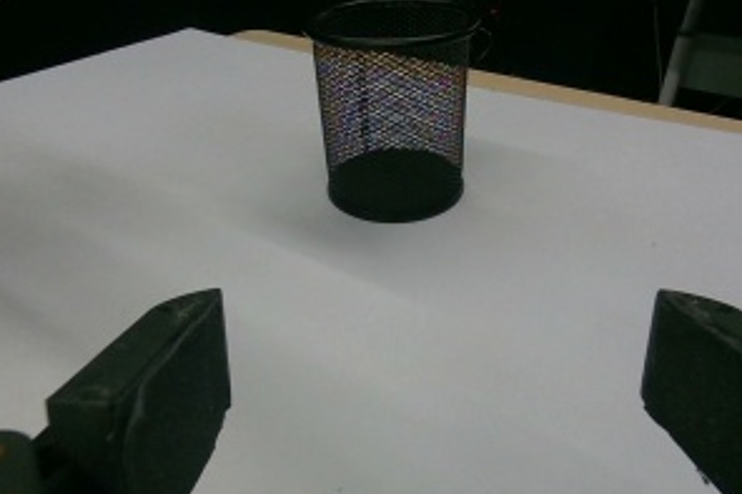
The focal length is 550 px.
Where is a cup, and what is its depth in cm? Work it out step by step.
Pixel: (397, 109)
Edges: (319, 109), (465, 109)
Size in pixels = 465 - 319 = 146 px
Physical size ~ 7.6 cm
Distance from the camera = focal length * physical size / size in pixels = 550 * 7.6 / 146 = 28.6 cm
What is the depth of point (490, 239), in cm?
29.5
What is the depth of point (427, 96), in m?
0.266
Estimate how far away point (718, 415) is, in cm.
8.0
